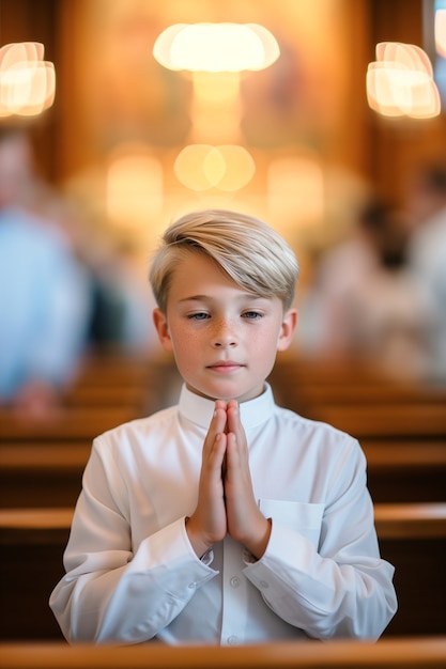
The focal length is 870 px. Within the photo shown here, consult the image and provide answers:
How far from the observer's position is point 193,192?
11.6 m

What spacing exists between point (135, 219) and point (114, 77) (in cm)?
189

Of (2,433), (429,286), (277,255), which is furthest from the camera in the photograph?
(429,286)

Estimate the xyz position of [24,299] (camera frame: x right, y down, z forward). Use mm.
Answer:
(-644, -113, 2832)

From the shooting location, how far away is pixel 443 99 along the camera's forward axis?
20.3 feet

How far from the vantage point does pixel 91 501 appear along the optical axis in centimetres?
130

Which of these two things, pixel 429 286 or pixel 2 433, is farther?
pixel 429 286

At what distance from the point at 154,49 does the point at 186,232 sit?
10930 millimetres

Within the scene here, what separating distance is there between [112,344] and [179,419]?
6.81 metres

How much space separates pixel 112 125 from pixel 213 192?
1599mm

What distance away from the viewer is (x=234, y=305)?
1286 mm

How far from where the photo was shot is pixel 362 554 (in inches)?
50.8

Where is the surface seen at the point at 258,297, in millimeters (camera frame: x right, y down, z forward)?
(52, -55, 1297)

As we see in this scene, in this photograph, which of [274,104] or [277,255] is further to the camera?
[274,104]

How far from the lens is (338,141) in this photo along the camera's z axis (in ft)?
37.3

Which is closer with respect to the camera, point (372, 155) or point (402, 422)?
point (402, 422)

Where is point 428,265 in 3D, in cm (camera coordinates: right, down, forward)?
(105, -35, 448)

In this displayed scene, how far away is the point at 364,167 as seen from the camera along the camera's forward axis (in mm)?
11336

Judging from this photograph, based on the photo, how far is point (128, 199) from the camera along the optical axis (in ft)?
37.8

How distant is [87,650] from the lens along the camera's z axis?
97cm

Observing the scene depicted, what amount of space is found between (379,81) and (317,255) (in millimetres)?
3463

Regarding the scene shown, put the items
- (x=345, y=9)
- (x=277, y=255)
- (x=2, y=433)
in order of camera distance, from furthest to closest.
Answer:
(x=345, y=9) > (x=2, y=433) > (x=277, y=255)

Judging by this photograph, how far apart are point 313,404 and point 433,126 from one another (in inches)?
279
